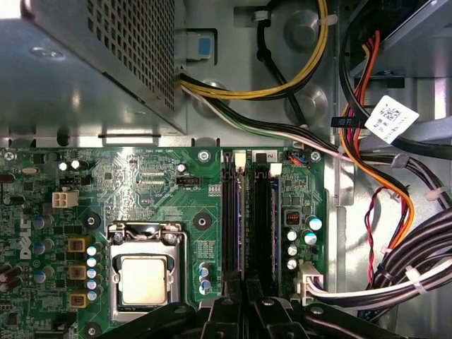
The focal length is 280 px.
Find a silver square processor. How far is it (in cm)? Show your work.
Pixel: (143, 272)
Edges: (143, 256), (143, 305)
Size in pixels = 305 - 256 = 49 px
Actual size ≈ 3.2 cm
Depth = focal length × actual size / size in pixels = 280 × 3.2 / 49 = 18.3 cm
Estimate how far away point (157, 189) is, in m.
0.19
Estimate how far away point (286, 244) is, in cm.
17.5
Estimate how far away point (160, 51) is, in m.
0.13
